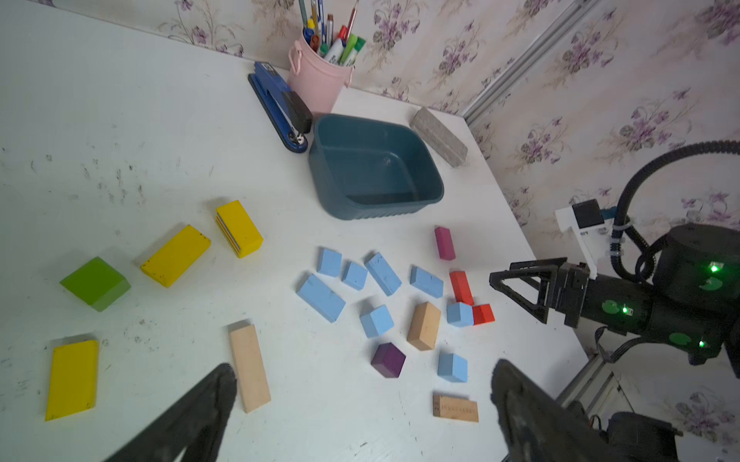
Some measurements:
| the spot at pixel (142, 436) / the magenta bar at pixel (444, 243) distance | 49 cm |
| depth to the green block at pixel (95, 283) | 22 cm |
| measured depth of the magenta bar at pixel (444, 243) | 51 cm |
| depth excess of the spot at pixel (221, 336) over the spot at pixel (142, 436) | 22 cm |
| the spot at pixel (206, 444)/the spot at pixel (425, 110) farther from lens | the spot at pixel (425, 110) |
